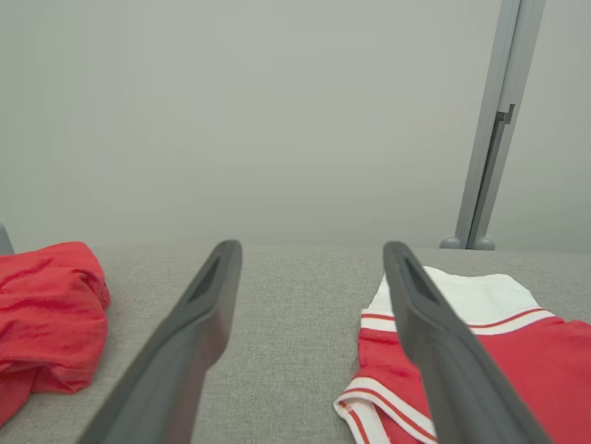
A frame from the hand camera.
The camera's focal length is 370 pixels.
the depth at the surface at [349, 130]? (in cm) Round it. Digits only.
67
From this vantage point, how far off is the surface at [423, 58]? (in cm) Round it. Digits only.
60
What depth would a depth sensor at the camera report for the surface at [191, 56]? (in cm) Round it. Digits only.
64
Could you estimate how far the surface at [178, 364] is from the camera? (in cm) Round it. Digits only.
7
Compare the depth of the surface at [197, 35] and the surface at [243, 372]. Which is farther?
surface at [197, 35]
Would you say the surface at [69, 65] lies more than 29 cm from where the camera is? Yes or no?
Yes
